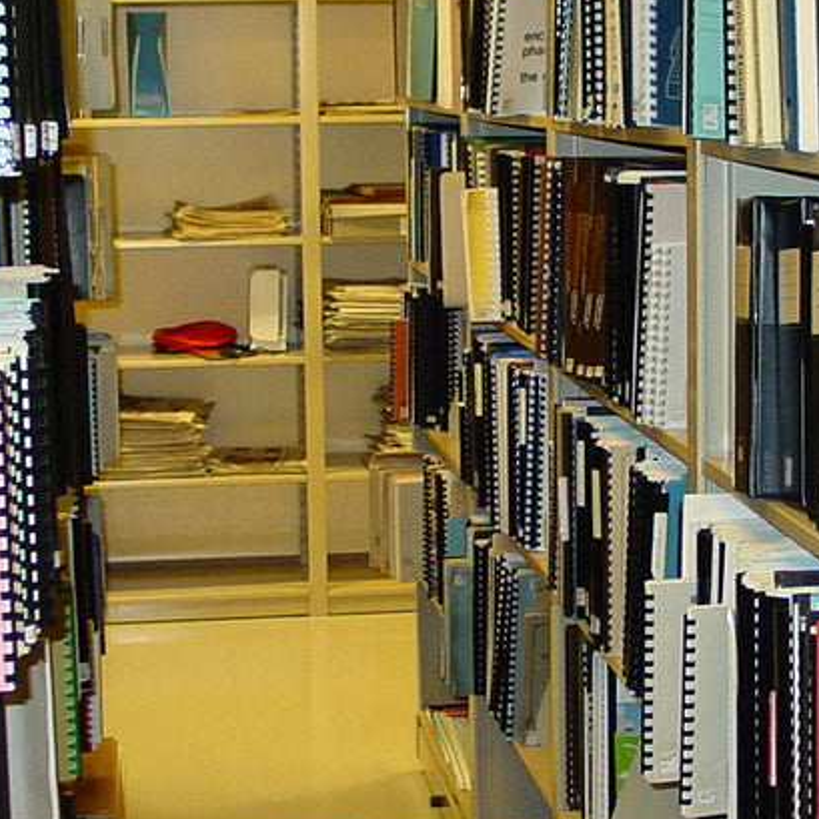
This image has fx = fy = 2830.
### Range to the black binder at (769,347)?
2.6 m

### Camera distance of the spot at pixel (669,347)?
2.8 m

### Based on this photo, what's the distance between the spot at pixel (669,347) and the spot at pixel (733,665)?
0.4 m

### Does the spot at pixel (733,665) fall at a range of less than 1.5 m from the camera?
Nope

